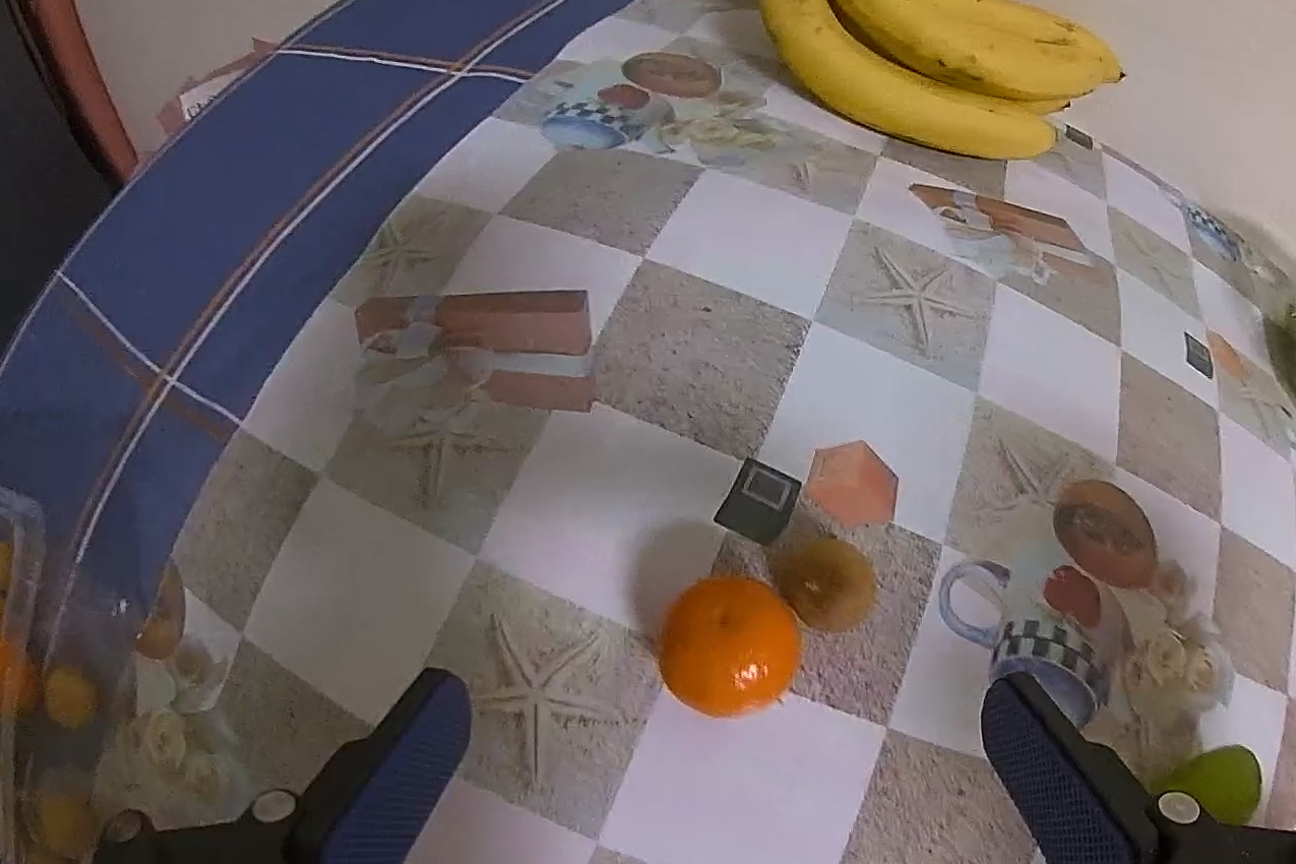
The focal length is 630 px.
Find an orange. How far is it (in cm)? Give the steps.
Pixel: (731, 639)
Opposite edges: (660, 646), (800, 646)
Apparent size = 800 − 660 = 140 px
Real size ≈ 3.5 cm
Distance = focal length × real size ÷ apparent size = 630 × 3.5 ÷ 140 = 15.8 cm
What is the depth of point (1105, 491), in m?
0.211
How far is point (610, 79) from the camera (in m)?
0.269
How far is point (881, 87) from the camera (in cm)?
25.3
